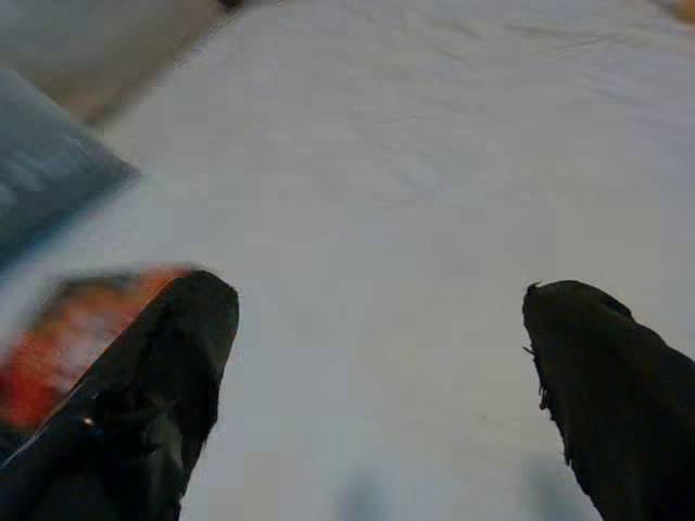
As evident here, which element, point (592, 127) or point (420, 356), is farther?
point (592, 127)

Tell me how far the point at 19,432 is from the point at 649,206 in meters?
0.423

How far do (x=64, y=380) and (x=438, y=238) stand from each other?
0.851 feet

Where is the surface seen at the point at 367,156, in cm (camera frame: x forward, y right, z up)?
(42.4, 2.0, 9.6)

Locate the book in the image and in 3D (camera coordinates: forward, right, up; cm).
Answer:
(64, 335), at (29.4, -18.9, -5.3)

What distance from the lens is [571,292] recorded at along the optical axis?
0.295ft

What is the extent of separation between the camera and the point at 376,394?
0.780 feet

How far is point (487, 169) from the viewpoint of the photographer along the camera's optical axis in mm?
374

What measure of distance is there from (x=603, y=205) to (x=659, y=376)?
293 millimetres

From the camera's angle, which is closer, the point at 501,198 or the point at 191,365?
the point at 191,365

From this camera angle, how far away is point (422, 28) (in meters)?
0.676

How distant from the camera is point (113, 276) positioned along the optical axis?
13.37 inches

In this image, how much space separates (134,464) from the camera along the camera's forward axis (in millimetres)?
60

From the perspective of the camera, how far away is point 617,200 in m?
0.318

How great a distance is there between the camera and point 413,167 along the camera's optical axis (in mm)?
396

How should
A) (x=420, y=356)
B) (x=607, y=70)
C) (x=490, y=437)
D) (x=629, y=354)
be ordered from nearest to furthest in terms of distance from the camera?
(x=629, y=354)
(x=490, y=437)
(x=420, y=356)
(x=607, y=70)

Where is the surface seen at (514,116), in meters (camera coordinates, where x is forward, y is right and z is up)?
(0.433, 0.166, 0.139)

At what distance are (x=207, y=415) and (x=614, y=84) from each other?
1.689ft
